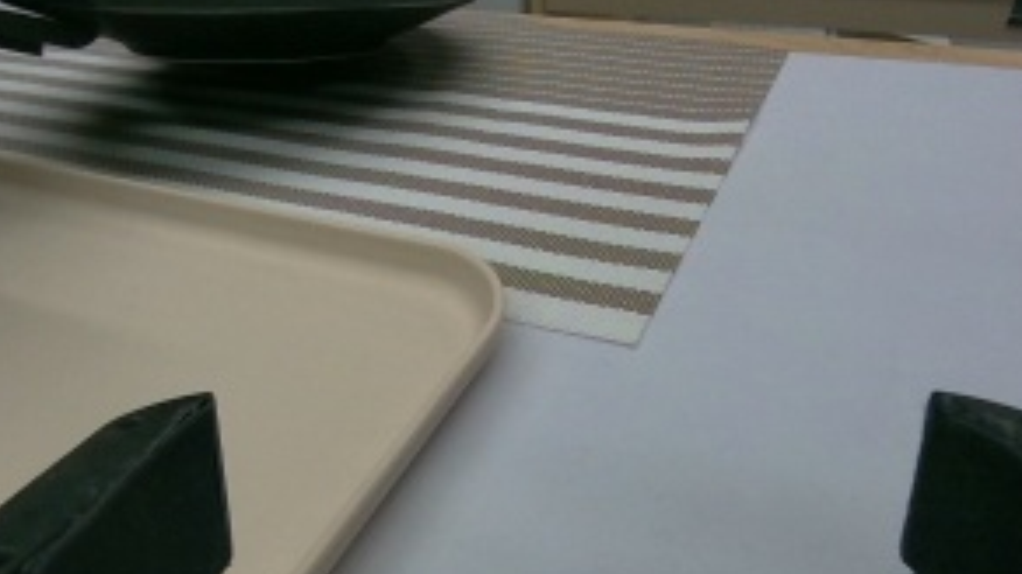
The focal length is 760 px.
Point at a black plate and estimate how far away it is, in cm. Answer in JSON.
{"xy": [176, 19], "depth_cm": 32.8}
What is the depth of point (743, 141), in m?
0.298
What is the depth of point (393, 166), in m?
0.300
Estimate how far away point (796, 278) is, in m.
0.229
